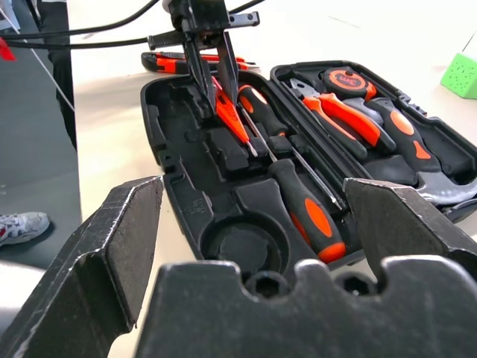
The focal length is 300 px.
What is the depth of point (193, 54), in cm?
27.4
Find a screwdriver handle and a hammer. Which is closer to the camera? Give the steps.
Screwdriver handle: at (311, 219), depth ≈ 20.2 cm
Hammer: at (437, 189), depth ≈ 23.0 cm
Depths: 20.2 < 23.0
Closer: screwdriver handle
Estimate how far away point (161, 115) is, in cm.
28.5
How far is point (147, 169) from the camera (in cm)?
25.0
